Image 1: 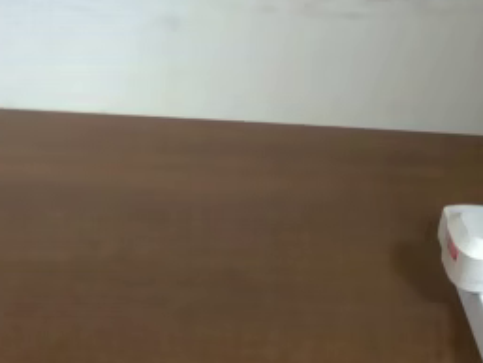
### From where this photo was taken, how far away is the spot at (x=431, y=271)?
About 0.417 meters.

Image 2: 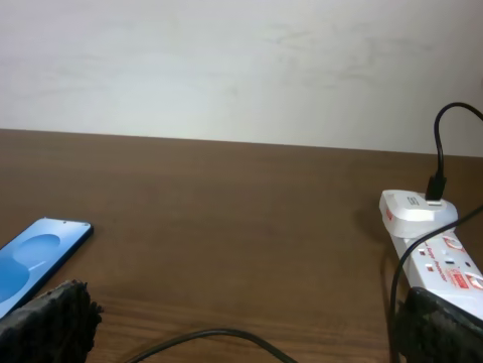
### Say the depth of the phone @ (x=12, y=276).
About 0.317 meters.

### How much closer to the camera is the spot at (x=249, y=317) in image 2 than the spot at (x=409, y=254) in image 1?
0.145 meters.

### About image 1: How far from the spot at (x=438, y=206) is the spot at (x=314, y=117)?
About 0.177 meters.

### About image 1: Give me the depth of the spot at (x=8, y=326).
About 0.353 meters.

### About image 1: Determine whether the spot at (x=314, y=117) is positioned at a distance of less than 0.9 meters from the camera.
Yes.

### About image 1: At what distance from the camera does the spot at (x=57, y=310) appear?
About 0.366 meters.

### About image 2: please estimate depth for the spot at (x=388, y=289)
About 0.319 meters.

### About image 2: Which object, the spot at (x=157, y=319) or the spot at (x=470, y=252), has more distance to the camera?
The spot at (x=470, y=252).

